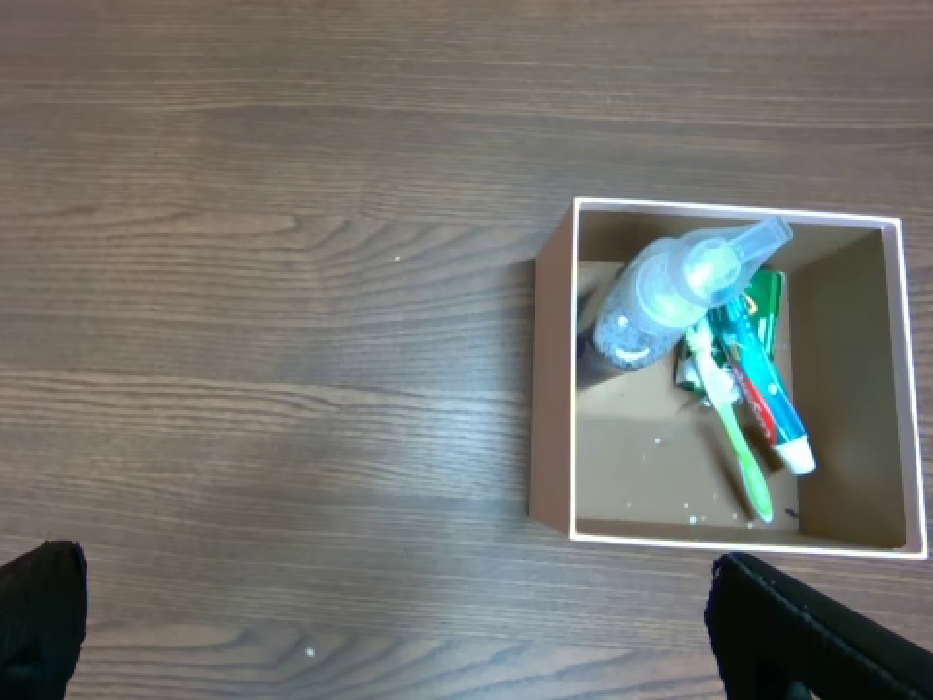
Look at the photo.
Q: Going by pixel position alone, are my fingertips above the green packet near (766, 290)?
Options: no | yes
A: no
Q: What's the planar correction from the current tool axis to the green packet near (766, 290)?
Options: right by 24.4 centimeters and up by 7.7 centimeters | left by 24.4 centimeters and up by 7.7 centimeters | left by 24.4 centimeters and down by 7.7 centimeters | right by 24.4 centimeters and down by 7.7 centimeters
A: right by 24.4 centimeters and down by 7.7 centimeters
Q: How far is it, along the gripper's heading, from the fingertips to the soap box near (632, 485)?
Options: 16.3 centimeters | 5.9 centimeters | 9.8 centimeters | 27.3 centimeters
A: 27.3 centimeters
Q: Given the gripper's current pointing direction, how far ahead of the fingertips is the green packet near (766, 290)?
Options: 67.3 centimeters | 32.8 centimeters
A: 32.8 centimeters
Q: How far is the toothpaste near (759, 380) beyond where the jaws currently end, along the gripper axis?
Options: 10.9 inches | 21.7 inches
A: 10.9 inches
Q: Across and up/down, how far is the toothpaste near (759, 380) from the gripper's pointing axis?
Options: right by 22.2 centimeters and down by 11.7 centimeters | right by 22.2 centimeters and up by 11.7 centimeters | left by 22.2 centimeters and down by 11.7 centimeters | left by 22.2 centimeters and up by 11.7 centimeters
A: right by 22.2 centimeters and down by 11.7 centimeters
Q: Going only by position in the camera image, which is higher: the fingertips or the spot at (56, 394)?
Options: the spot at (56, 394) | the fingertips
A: the spot at (56, 394)
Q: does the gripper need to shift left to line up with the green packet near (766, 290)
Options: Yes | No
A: No
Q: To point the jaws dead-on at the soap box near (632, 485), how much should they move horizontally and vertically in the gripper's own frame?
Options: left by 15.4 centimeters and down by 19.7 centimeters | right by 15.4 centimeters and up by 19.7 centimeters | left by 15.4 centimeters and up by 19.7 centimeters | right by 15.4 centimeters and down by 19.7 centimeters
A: right by 15.4 centimeters and down by 19.7 centimeters
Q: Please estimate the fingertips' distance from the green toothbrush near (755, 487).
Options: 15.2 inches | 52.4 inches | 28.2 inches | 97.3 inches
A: 15.2 inches
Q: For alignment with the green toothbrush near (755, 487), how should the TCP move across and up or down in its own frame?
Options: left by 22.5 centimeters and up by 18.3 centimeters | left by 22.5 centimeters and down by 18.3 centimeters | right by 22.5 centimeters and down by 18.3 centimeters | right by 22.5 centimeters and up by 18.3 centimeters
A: right by 22.5 centimeters and down by 18.3 centimeters
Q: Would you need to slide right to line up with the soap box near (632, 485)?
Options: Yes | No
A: Yes
